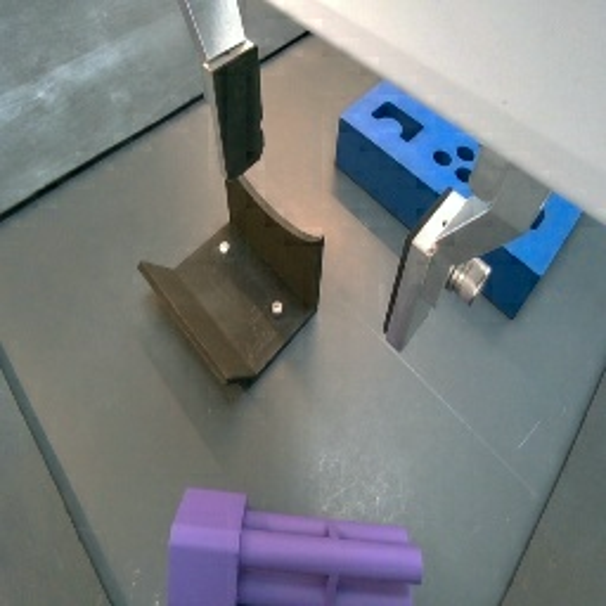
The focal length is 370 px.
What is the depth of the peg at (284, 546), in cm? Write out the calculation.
Real size ≈ 14.6 cm
Edge pixels: (169, 546), (415, 546)
Size in pixels = 415 − 169 = 246 px
Distance from the camera = focal length × real size ÷ size in pixels = 370 × 14.6 ÷ 246 = 22.0 cm
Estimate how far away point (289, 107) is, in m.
0.49
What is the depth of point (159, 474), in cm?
27.5
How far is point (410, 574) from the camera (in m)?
0.22
